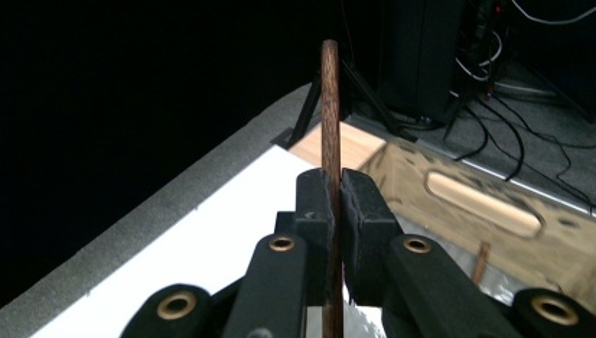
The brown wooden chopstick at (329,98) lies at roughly 11 centimetres from the camera.
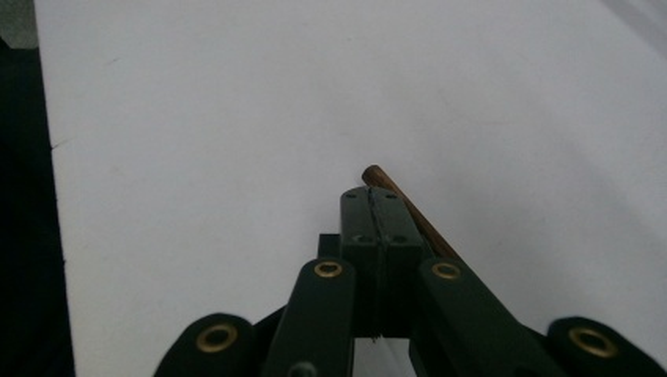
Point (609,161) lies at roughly 12 centimetres from the camera.
